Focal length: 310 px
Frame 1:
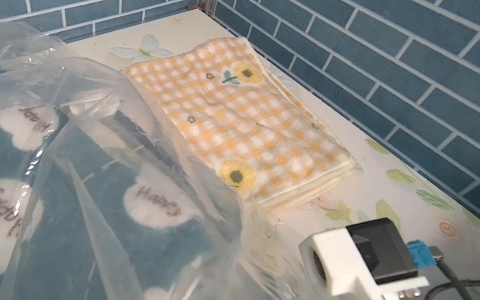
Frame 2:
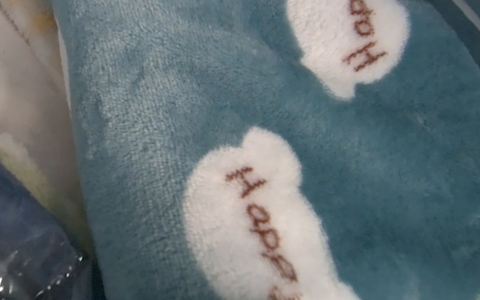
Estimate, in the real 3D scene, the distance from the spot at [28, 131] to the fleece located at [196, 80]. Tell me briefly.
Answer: Looks like 3.8 in.
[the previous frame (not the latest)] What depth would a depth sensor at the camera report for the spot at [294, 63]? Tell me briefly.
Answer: 27.1 in, roughly.
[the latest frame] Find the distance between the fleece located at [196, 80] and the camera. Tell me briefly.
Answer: Estimated at 4.2 in.
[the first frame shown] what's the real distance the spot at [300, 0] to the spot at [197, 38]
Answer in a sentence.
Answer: The distance is about 7.8 in.
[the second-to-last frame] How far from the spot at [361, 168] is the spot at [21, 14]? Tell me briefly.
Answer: ~23.1 in
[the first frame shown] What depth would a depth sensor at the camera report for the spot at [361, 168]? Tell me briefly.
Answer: Estimated at 21.1 in.
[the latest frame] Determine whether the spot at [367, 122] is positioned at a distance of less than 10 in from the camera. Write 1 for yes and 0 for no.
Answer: 1
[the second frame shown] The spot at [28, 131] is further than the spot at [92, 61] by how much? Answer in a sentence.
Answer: It's 1.6 in farther away.
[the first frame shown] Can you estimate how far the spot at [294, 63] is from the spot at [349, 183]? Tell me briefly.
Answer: Close to 11.0 in.
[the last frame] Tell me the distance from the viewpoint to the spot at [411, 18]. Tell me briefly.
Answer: Roughly 6.6 in.
